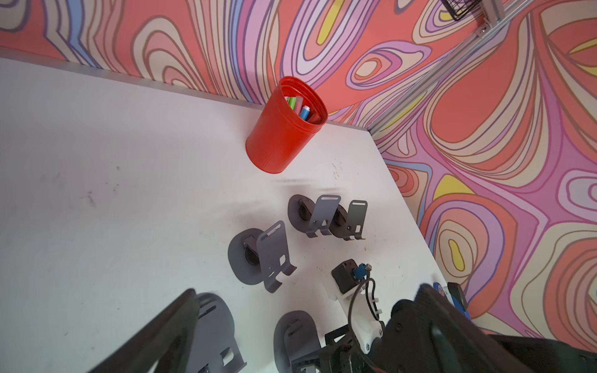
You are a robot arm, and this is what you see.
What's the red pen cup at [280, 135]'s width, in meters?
Approximately 0.097 m.
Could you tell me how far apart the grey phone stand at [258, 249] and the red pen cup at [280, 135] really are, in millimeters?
I get 192 mm.
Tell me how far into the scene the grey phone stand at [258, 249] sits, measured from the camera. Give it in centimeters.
That's 28.5 cm.
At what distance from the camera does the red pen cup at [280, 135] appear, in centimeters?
Roughly 37.8 cm from the viewpoint.
